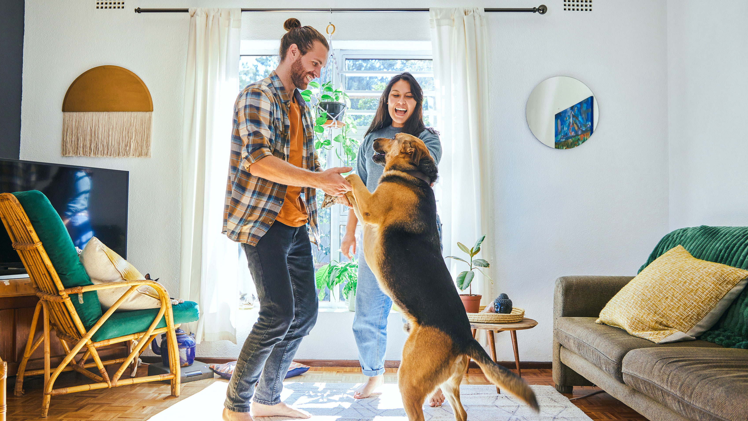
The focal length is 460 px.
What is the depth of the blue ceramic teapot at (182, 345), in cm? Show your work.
Edge pixels: (151, 347), (195, 347)
Physical span ≈ 29.6 cm
Span in the image = 195 - 151 = 44 px
Depth = focal length × physical span / span in the image = 460 × 29.6 / 44 = 309.5 cm
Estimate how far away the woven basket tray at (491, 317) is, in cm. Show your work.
Edge pixels: (466, 315), (524, 314)
Physical span ≈ 33.3 cm
Span in the image = √((524 - 466)² + (315 - 314)²) = 58 px
Depth = focal length × physical span / span in the image = 460 × 33.3 / 58 = 264.1 cm
